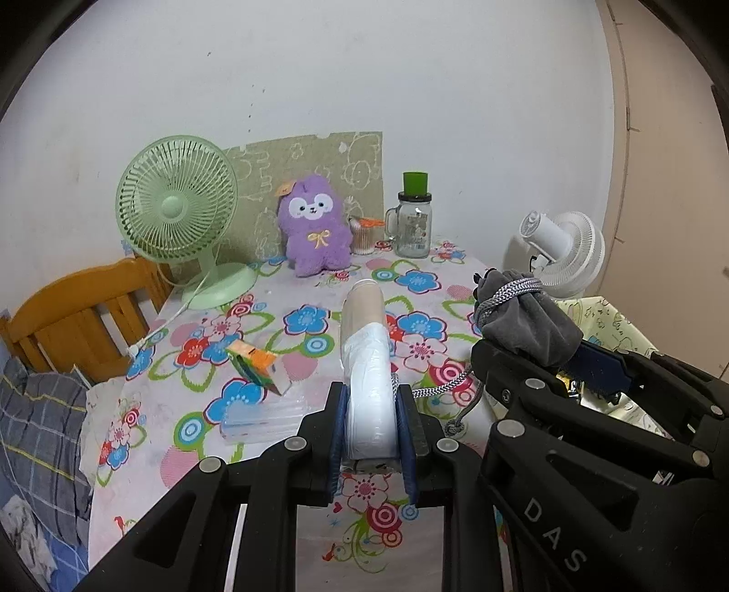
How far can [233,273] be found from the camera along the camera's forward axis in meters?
0.544

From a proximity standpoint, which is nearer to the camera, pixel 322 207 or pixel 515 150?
pixel 322 207

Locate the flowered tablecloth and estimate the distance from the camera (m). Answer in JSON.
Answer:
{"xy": [292, 319], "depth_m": 0.437}

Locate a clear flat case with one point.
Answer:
(262,417)

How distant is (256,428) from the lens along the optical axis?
0.870ft

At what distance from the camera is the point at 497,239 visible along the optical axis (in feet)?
2.680

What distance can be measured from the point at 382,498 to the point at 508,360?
185 mm

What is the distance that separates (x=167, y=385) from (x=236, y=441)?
0.159m

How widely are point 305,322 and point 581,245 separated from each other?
2.517 feet

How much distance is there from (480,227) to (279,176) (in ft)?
1.927

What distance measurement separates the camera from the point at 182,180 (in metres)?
0.314

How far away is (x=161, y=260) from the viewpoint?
14.84 inches

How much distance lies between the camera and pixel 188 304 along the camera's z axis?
479 mm

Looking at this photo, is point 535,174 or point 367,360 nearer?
point 367,360

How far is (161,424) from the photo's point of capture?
262 millimetres

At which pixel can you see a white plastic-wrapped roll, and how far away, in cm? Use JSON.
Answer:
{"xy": [367, 378], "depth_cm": 11.3}

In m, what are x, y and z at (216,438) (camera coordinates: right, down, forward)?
(-0.167, 0.133, 0.258)

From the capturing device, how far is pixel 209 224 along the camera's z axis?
1.250ft

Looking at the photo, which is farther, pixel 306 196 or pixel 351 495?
pixel 306 196

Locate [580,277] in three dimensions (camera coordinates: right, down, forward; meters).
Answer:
(0.594, -0.114, 0.614)
